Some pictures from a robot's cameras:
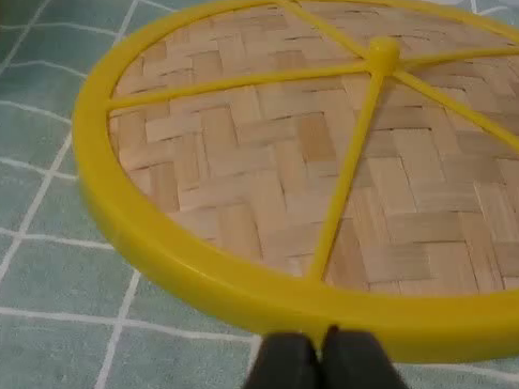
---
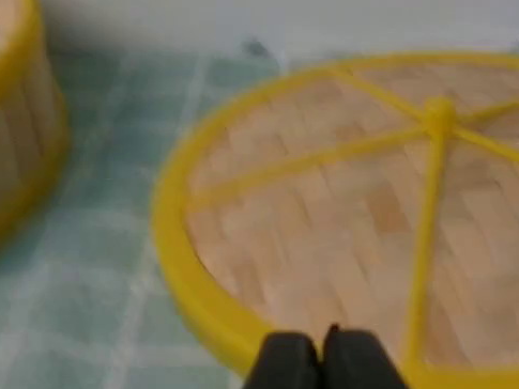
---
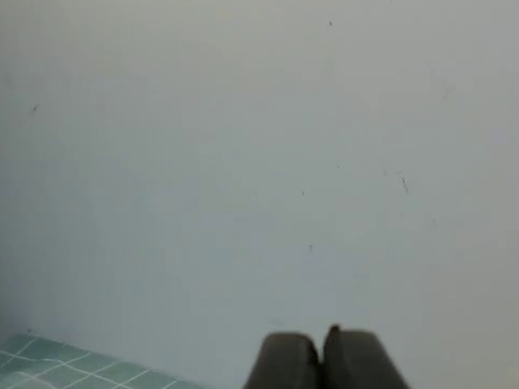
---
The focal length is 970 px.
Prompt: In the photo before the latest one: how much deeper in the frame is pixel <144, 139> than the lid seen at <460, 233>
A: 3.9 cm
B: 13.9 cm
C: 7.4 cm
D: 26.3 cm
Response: B

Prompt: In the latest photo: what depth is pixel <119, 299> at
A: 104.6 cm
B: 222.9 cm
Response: A

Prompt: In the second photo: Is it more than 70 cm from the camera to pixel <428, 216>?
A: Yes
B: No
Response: B

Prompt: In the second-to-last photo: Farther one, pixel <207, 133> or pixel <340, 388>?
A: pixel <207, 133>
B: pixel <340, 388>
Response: A

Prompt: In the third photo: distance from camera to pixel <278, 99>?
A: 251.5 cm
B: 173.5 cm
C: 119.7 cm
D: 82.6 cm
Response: D

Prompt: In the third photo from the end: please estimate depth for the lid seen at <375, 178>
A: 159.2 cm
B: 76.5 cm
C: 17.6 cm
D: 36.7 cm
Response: D

